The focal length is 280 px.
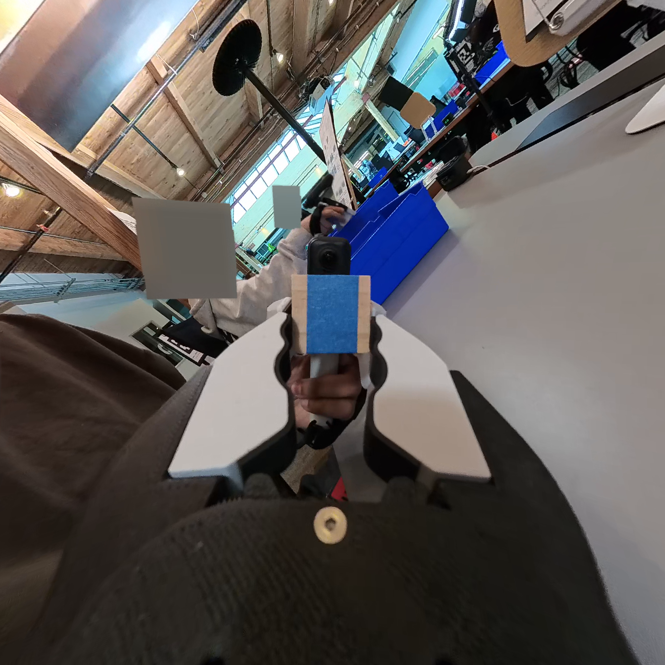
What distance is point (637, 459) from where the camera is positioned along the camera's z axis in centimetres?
12.7

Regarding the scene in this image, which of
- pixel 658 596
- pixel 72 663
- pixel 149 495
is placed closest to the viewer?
pixel 72 663

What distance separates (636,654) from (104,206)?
91.67 inches

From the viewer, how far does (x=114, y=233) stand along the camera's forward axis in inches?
67.52

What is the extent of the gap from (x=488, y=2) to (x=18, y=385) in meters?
3.369

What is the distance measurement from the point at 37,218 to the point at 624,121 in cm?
492.5

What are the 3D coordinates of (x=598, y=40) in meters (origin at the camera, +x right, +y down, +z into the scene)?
(1.377, -1.516, 1.446)

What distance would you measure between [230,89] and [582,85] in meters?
1.993

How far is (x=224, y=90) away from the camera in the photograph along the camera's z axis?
1.753m

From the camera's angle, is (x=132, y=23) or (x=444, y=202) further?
(x=132, y=23)

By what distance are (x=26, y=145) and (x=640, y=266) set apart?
258.2 centimetres

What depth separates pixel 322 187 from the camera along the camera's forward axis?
1.277 metres

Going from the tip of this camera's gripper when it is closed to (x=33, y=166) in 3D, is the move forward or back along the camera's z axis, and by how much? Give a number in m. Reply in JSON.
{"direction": "forward", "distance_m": 1.446}

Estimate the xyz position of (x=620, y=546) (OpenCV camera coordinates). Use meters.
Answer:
(0.118, 0.087, 0.114)

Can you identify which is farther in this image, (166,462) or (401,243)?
(401,243)

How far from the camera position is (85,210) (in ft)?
5.486

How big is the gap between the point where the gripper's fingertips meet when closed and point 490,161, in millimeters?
719

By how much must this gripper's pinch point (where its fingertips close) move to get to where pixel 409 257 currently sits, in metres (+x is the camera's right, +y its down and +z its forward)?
(0.144, -0.133, 0.376)

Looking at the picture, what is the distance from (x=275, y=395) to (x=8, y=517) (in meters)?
0.202

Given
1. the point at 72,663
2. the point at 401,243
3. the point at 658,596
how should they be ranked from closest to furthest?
the point at 72,663 → the point at 658,596 → the point at 401,243

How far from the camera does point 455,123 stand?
2.071 m

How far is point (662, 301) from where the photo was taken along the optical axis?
165 mm

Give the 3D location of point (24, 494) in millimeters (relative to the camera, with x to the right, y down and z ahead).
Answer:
(-188, 99, 170)

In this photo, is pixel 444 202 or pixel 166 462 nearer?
pixel 166 462

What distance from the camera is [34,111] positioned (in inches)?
68.64

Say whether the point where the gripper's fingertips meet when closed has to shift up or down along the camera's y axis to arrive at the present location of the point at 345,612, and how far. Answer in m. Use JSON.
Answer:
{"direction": "down", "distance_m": 0.048}

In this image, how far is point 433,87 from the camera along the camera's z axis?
4.870 m
